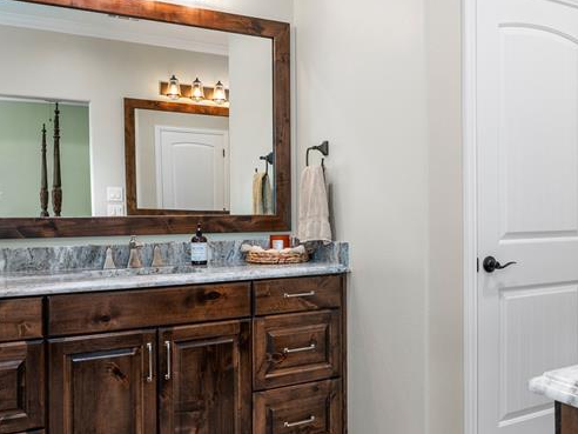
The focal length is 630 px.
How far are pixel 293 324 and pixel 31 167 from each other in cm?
132

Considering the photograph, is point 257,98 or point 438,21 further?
point 257,98

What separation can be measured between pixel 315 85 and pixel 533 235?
1304 mm

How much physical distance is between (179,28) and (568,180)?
1.99 metres

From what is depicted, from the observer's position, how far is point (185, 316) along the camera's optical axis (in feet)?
8.38

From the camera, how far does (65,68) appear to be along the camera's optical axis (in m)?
2.93

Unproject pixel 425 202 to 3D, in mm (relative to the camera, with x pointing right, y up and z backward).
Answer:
(533, 55, -2376)

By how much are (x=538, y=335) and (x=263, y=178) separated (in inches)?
60.9

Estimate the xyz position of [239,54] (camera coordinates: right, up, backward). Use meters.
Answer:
(-0.25, 0.83, -3.23)

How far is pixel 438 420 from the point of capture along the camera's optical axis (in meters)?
2.40

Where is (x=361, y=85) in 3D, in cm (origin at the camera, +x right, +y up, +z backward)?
(33, 59, -277)

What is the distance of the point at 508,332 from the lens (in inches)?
101

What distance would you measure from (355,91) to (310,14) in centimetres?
62

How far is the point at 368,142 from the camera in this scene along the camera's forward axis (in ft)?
8.98

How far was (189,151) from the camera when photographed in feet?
10.3

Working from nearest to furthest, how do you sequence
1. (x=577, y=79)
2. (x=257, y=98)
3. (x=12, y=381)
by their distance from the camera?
(x=12, y=381)
(x=577, y=79)
(x=257, y=98)

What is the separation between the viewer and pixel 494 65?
2.51m

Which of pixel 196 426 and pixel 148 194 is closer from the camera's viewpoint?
pixel 196 426

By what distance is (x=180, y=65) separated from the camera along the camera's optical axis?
3135 millimetres

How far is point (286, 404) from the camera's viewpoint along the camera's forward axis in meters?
2.76

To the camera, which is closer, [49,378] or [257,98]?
[49,378]

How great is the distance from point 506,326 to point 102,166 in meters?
1.94

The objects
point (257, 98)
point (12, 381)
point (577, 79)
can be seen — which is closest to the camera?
point (12, 381)
